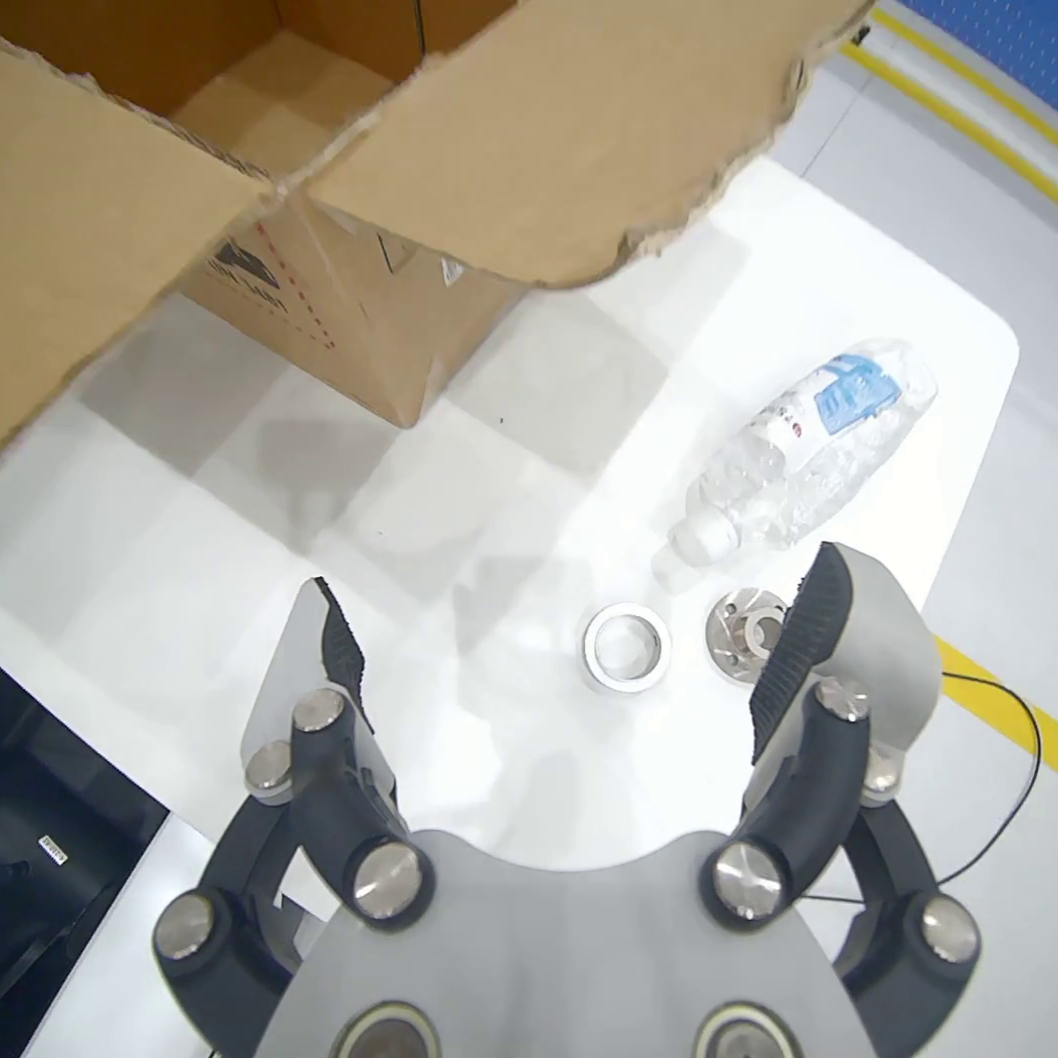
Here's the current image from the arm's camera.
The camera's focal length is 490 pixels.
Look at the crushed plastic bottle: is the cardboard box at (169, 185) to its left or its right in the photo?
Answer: Left
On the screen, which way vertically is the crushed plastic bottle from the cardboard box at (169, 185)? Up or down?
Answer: Down
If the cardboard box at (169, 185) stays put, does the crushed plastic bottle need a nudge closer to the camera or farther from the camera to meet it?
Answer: Closer
